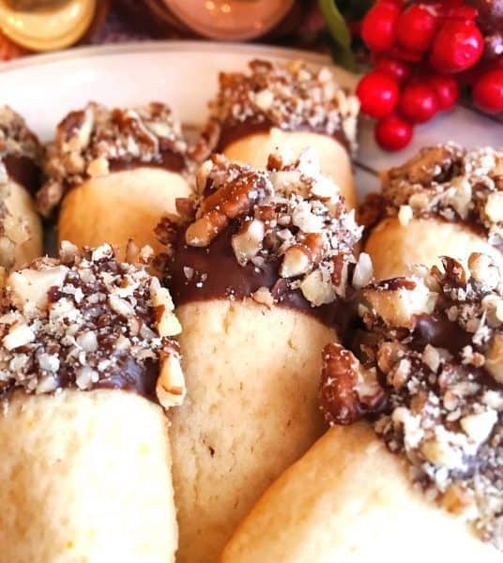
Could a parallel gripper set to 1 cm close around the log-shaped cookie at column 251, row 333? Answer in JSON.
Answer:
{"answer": false}
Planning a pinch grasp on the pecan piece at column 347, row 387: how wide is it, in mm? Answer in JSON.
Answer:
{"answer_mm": 8}
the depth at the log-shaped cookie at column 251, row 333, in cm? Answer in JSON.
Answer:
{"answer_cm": 18.6}
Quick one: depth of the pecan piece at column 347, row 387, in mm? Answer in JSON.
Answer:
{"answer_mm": 174}
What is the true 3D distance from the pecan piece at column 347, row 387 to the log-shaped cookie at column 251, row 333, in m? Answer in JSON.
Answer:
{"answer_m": 0.019}
